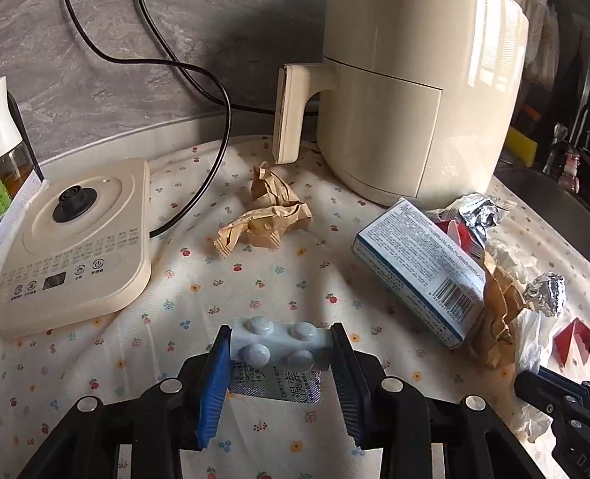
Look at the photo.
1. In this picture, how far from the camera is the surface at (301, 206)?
0.237 m.
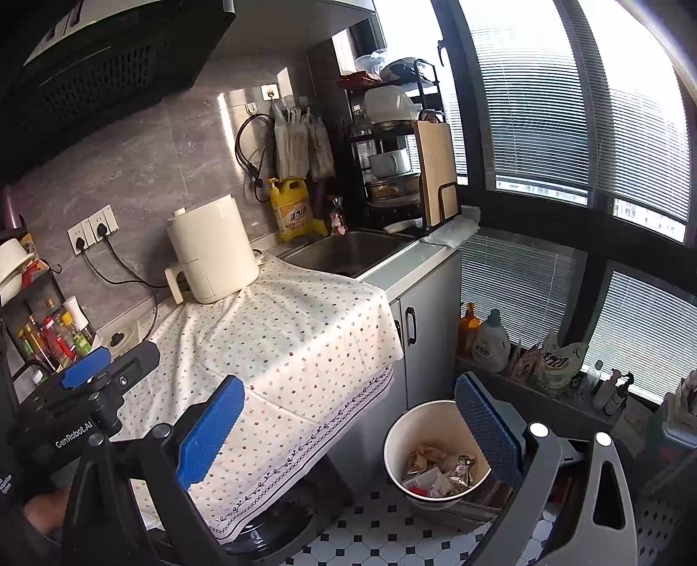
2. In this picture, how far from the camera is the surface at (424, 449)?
0.610 m.
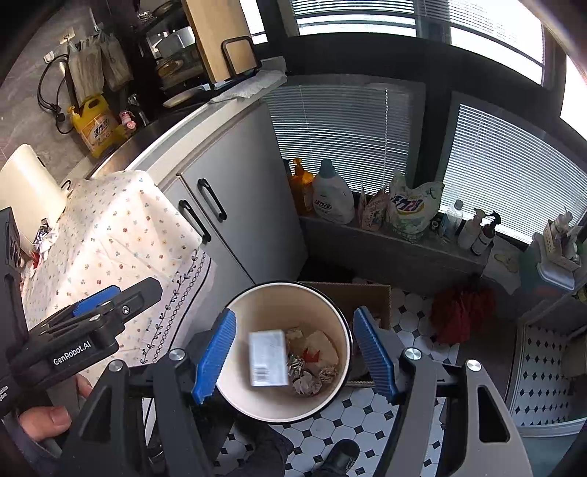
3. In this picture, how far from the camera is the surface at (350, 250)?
0.938 m.
